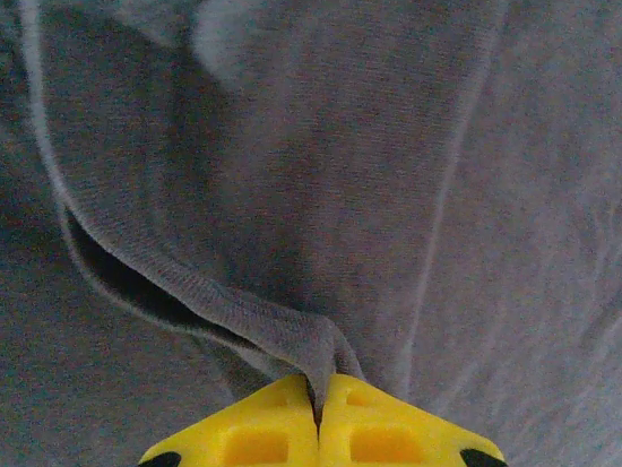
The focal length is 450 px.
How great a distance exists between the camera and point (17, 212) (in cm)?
9.1

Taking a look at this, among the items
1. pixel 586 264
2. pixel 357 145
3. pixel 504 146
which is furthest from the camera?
pixel 586 264

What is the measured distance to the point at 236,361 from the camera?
0.405 ft

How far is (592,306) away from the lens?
7.27 inches

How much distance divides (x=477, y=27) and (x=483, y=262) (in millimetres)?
76

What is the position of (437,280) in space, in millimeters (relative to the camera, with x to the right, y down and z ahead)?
(42, 16, 147)

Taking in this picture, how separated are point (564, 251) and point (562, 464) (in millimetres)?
152

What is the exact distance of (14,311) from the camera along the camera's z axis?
0.098 meters

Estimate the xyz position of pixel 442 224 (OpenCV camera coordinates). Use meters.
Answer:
(0.041, -0.003, 0.138)

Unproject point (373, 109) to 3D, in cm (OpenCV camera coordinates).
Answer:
(1.5, -3.1, 10.9)

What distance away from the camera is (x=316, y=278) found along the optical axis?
0.123 meters

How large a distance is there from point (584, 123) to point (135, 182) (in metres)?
0.134

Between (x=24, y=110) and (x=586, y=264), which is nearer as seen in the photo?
(x=24, y=110)

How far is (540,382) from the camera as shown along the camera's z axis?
19.6 centimetres

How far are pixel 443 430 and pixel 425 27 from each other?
8.8 centimetres

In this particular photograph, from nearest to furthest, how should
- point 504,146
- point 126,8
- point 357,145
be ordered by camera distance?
1. point 126,8
2. point 357,145
3. point 504,146

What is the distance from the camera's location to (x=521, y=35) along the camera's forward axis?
0.118 meters

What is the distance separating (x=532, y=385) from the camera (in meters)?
0.195

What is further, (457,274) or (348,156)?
(457,274)

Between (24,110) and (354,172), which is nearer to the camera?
(24,110)

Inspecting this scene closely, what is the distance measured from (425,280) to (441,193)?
0.031m

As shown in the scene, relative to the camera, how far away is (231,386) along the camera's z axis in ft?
0.415
